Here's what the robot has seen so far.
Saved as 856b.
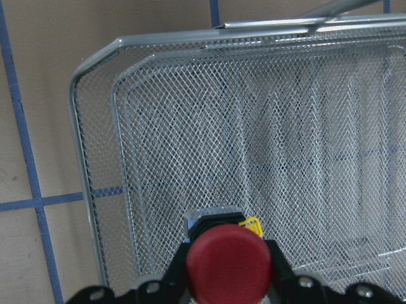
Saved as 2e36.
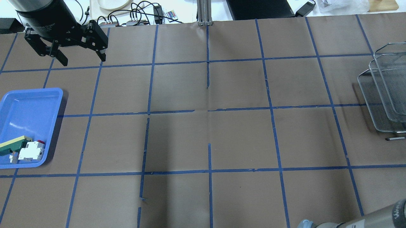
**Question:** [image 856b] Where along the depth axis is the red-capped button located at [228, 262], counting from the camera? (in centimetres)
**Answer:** 13.4 cm.

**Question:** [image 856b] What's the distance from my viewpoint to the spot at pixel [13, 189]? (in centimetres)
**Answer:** 33.9 cm.

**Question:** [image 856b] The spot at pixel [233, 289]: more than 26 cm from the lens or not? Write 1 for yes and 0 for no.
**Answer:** 0

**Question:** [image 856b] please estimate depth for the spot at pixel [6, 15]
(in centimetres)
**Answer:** 31.0 cm.

